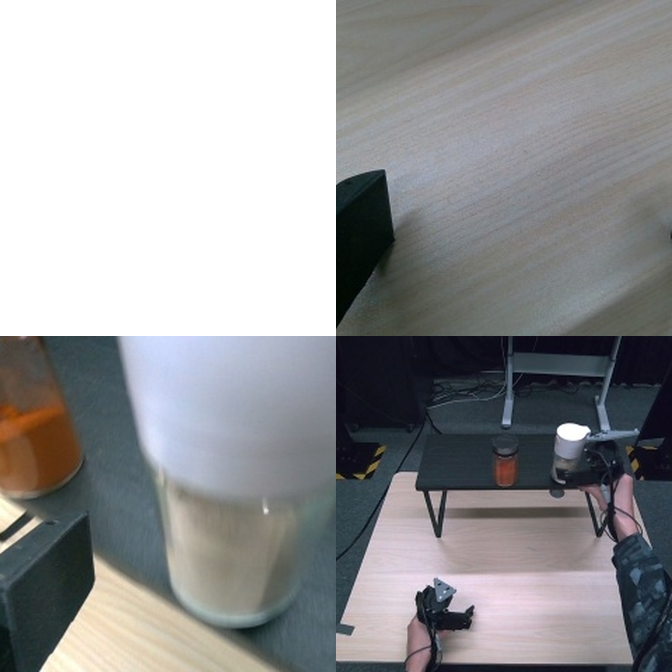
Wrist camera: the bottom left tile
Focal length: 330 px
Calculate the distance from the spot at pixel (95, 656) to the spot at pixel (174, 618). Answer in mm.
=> approximately 86 mm
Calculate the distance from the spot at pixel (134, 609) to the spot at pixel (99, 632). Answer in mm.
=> approximately 41 mm
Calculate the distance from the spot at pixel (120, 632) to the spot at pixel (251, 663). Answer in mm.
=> approximately 137 mm
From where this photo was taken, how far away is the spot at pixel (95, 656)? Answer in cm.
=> approximately 33.7 cm
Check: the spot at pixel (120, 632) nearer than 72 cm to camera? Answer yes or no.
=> yes
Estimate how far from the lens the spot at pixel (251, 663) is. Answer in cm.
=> approximately 31.1 cm
